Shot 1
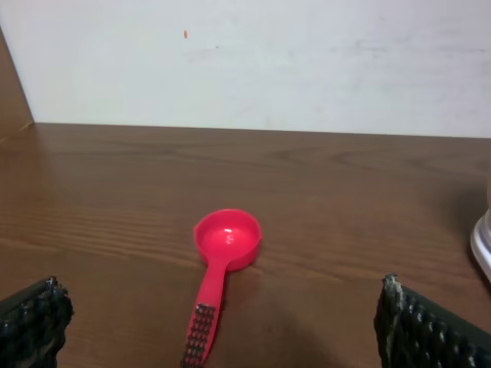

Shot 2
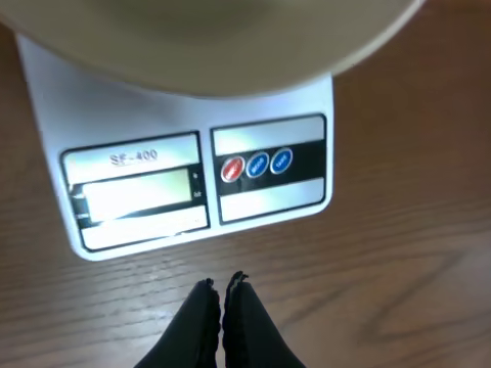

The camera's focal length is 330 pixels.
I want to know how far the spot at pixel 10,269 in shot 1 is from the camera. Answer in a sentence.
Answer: The spot at pixel 10,269 in shot 1 sits 32.0 cm from the camera.
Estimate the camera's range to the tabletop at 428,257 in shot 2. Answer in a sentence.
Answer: The tabletop at 428,257 in shot 2 has a depth from the camera of 26.5 cm.
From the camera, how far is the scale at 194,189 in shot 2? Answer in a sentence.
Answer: From the lens, the scale at 194,189 in shot 2 is about 17.8 cm away.
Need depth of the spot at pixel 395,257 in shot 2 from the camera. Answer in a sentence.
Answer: The spot at pixel 395,257 in shot 2 sits 25.4 cm from the camera.
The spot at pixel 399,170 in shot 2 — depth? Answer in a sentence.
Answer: From where the picture was taken, the spot at pixel 399,170 in shot 2 is about 24.2 cm away.
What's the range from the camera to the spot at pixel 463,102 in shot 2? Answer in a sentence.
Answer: The range from the camera to the spot at pixel 463,102 in shot 2 is 25.0 cm.
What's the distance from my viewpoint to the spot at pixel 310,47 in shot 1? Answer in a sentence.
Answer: The spot at pixel 310,47 in shot 1 lies at roughly 54.0 cm from the camera.
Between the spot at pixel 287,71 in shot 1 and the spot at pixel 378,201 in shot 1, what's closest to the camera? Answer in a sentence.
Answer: Comparing the spot at pixel 287,71 in shot 1 with the spot at pixel 378,201 in shot 1, the nearer to the camera is the spot at pixel 378,201 in shot 1.
